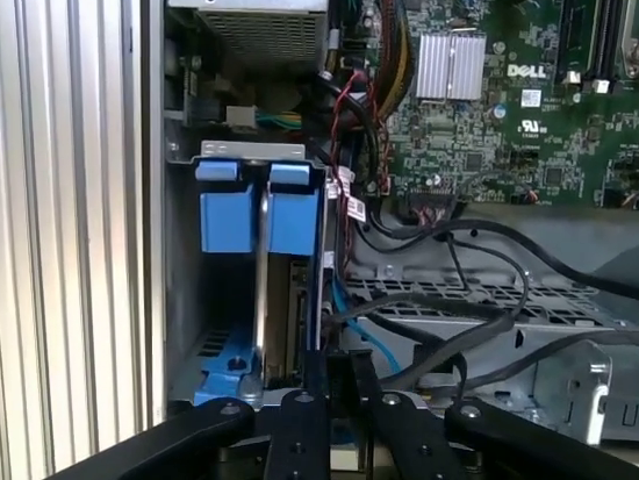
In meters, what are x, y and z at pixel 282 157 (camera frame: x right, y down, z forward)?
(-0.016, -0.035, 0.194)

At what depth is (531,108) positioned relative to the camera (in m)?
0.325

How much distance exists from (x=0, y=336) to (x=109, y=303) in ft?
0.319

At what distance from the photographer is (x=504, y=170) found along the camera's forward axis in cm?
33.2

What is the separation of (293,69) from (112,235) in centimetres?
19.0

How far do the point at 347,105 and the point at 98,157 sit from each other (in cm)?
20.8

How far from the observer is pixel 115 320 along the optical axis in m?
0.364

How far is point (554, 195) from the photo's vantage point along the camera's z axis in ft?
1.110

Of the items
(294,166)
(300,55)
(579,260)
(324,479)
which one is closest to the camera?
(324,479)

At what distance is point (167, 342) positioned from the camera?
0.212m

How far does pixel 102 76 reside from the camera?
1.093ft

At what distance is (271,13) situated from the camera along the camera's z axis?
178 millimetres

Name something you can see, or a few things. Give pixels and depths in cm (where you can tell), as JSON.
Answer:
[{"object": "thin blue cable", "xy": [359, 330]}, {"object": "green motherboard", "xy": [510, 98], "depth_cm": 32.3}, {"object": "disk", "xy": [284, 295], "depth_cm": 21.0}]

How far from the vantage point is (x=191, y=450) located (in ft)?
0.295

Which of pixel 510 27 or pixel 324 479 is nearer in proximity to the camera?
pixel 324 479

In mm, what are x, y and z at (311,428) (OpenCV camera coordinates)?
(-2, 38, 94)

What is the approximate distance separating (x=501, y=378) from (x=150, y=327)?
0.195 meters
